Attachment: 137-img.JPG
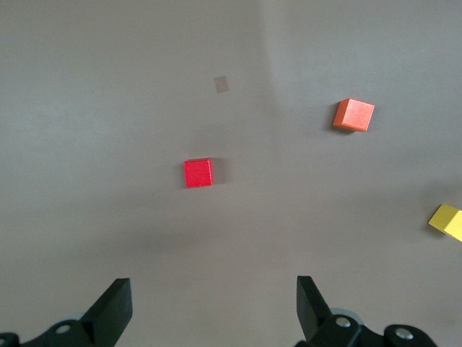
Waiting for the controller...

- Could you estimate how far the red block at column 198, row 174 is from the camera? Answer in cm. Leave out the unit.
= 51.9
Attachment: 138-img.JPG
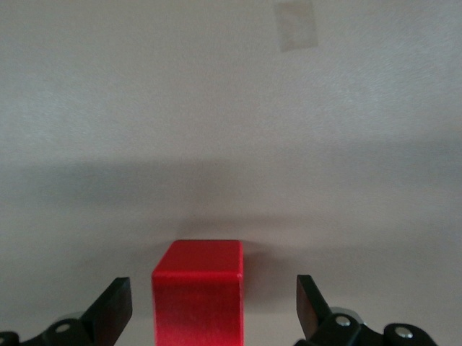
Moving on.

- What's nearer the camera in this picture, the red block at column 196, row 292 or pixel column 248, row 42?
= red block at column 196, row 292
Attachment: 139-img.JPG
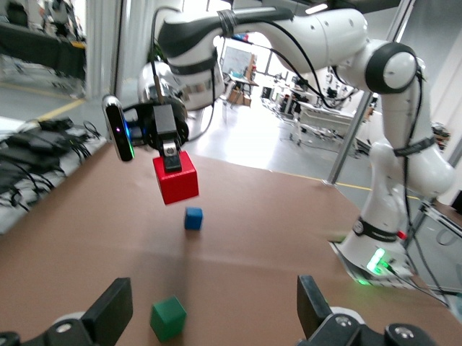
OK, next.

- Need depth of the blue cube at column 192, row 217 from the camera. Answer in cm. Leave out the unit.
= 86.0
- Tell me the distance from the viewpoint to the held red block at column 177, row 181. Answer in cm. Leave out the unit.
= 36.7
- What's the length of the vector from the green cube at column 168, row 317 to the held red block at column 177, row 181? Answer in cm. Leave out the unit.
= 29.6
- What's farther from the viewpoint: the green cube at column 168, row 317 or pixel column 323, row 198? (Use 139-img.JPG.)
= pixel column 323, row 198
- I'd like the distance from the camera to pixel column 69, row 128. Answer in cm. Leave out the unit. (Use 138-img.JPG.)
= 18.4
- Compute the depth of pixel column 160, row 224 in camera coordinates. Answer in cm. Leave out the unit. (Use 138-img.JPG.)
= 19.1
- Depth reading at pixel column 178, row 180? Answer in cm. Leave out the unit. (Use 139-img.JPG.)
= 36.7
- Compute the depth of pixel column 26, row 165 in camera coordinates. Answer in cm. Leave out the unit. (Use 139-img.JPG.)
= 97.3
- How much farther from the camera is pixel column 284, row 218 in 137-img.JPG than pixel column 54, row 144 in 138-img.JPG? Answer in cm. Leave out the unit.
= 39.4
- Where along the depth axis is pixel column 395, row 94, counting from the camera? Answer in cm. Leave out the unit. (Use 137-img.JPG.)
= 54.0
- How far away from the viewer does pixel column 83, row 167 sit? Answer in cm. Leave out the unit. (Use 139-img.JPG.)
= 109.2
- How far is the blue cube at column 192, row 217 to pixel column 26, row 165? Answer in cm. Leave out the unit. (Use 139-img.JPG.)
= 63.5
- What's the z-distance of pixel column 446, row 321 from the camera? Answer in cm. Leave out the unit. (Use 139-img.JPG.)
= 76.1
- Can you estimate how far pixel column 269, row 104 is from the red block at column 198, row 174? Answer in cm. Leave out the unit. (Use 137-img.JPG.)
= 19.2
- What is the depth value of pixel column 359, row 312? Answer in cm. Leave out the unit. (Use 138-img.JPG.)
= 19.6
